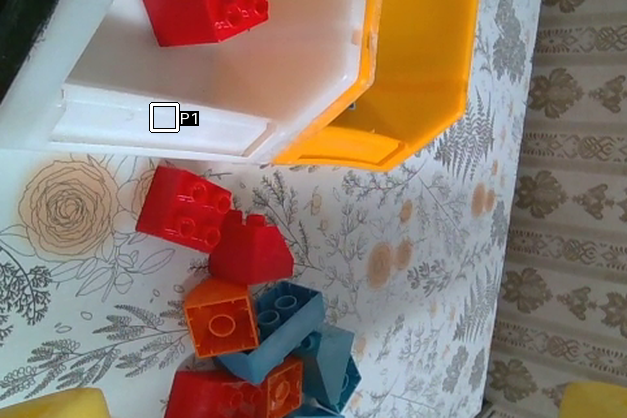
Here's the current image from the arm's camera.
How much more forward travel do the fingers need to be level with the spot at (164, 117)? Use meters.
0.110m
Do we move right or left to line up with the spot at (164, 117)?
Left
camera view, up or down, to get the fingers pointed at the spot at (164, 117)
Up
